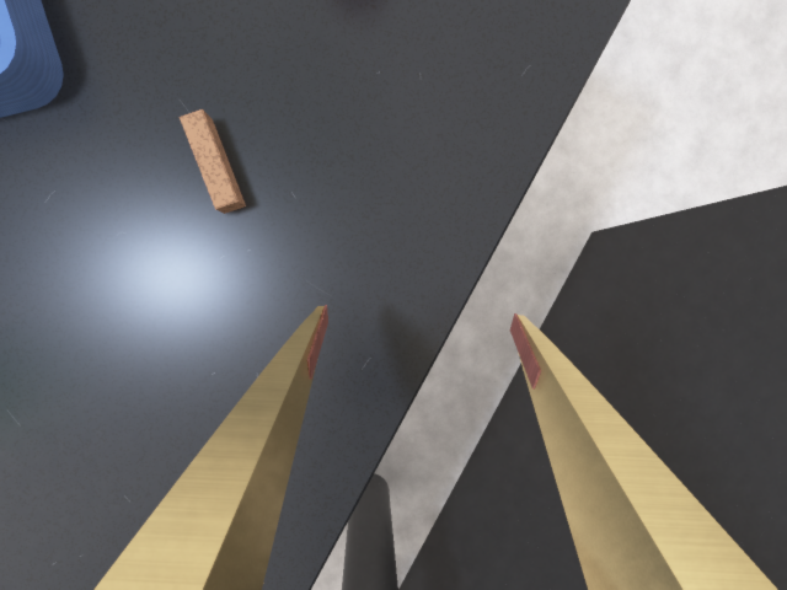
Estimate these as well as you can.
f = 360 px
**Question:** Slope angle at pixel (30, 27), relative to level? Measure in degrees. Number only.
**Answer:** 90

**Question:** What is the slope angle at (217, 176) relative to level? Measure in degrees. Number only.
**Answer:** 0

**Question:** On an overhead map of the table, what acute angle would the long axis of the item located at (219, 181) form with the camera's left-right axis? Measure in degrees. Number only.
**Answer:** 70

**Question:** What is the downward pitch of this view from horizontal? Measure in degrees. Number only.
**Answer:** 86

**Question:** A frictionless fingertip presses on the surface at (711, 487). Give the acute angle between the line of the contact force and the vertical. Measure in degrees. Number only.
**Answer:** 90

